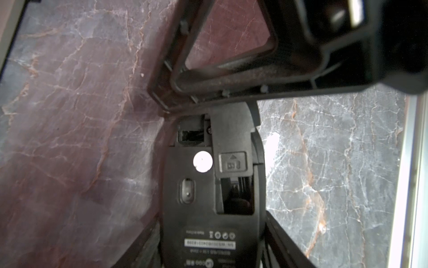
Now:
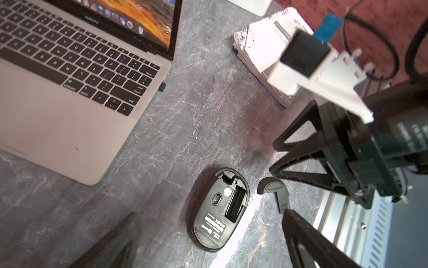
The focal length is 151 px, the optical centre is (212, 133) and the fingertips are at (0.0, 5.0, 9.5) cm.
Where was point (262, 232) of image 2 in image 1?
[315, 208]
